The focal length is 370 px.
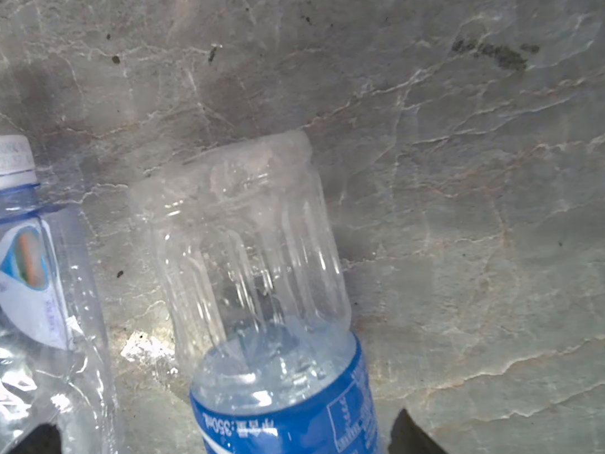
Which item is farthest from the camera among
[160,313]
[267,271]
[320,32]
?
[160,313]

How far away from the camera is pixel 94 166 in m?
0.153

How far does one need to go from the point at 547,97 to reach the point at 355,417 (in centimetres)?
12.6

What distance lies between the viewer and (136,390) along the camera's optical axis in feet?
0.578

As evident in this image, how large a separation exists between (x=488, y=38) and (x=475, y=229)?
0.216 feet

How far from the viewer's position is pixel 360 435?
0.124 m

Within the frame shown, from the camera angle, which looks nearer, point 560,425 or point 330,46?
point 330,46

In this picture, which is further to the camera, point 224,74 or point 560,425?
point 560,425

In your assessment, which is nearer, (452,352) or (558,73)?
(558,73)

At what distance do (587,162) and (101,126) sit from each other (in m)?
0.190

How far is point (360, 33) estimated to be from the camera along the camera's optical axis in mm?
149

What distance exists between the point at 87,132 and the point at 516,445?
22.9 centimetres

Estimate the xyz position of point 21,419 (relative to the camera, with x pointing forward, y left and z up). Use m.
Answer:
(0.125, 0.108, -0.070)

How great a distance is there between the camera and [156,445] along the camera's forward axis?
0.600 feet

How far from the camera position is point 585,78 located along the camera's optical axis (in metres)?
0.157

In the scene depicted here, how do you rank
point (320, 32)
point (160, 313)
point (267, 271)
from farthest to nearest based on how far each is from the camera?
point (160, 313) > point (320, 32) > point (267, 271)

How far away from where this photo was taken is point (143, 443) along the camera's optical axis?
0.183 meters

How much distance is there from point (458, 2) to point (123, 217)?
0.500 feet

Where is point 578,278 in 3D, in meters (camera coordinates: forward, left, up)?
(0.172, -0.104, -0.019)

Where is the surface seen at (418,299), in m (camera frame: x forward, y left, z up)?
(0.171, -0.046, -0.029)

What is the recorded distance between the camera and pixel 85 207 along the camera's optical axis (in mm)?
157

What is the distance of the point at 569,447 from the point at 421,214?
0.381 ft

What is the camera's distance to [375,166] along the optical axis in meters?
0.159
